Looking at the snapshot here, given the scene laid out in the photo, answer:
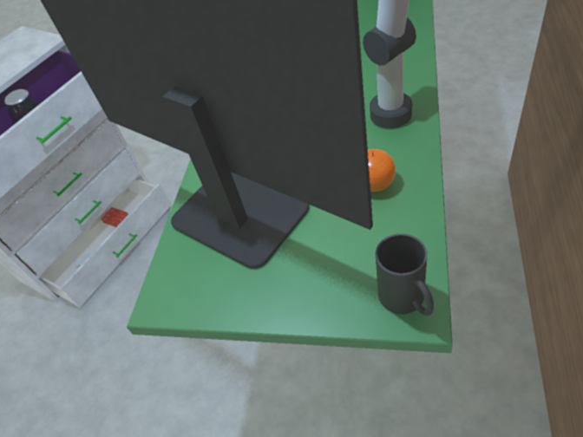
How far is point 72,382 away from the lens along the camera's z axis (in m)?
1.747

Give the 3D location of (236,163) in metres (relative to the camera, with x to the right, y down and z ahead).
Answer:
(-0.085, -0.085, 0.778)

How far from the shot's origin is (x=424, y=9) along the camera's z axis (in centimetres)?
125.7

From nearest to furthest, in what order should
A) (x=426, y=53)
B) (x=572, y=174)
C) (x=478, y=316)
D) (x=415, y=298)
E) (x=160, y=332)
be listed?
(x=415, y=298), (x=160, y=332), (x=426, y=53), (x=572, y=174), (x=478, y=316)

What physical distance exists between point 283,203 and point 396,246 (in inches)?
10.14

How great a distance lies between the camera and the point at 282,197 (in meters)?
0.917

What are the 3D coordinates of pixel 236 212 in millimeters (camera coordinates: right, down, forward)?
(-94, -10, 860)

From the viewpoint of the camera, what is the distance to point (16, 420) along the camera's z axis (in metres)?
1.692

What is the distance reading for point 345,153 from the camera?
0.600 m

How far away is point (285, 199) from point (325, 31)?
456 mm

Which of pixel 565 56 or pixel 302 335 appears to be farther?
pixel 565 56

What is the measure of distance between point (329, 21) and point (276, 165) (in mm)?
271

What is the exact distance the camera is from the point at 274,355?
168.4 cm

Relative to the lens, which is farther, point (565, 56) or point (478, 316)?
point (478, 316)

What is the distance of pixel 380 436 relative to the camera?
146.5 centimetres

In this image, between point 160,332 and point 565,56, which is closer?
point 160,332

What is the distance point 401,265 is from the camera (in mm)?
760

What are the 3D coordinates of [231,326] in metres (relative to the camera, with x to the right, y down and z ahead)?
(-0.093, 0.167, 0.777)

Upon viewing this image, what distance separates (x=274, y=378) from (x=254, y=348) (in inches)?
5.11

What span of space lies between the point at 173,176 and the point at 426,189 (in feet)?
5.419

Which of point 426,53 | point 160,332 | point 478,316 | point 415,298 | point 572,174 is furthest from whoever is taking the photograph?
point 478,316

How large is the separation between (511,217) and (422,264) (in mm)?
1374

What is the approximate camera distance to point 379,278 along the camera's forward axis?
705mm
